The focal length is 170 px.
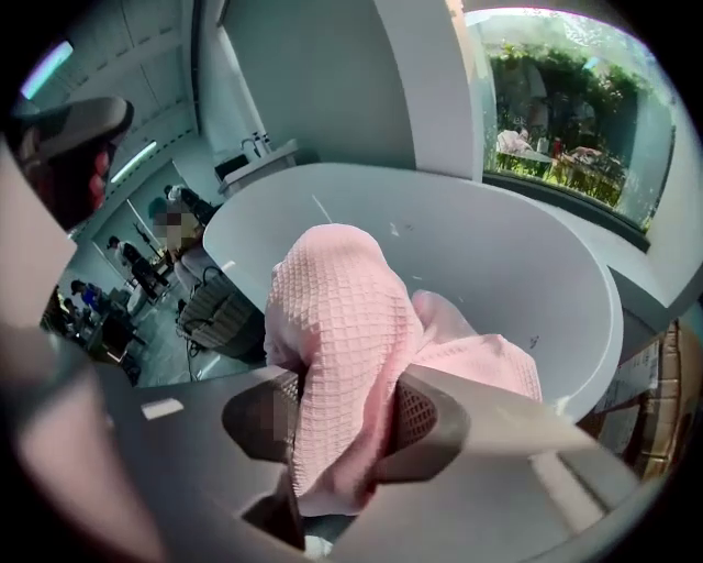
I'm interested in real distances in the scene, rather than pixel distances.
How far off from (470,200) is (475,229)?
0.09 meters

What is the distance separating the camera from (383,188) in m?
0.63

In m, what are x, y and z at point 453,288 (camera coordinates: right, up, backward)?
(0.391, -0.042, -0.571)

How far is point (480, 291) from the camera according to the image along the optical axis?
481 millimetres

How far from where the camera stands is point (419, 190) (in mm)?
525

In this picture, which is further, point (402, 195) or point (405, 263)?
point (405, 263)

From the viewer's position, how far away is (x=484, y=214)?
0.38 m

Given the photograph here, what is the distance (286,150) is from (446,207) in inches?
39.70

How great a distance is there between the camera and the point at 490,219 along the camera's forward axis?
0.37 m

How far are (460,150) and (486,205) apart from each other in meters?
0.19

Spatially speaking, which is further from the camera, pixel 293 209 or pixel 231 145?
pixel 231 145

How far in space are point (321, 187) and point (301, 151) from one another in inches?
25.57

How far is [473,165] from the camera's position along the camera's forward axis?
1.235 feet

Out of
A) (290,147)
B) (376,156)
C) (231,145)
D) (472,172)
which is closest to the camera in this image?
(472,172)

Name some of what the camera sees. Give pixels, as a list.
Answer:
- tub (515, 264)
- cloth (342, 319)

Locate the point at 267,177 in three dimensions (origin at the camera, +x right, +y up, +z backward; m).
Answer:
(-0.454, 0.550, -0.779)

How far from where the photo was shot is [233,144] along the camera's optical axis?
159.4 cm

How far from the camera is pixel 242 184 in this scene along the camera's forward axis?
0.81 m
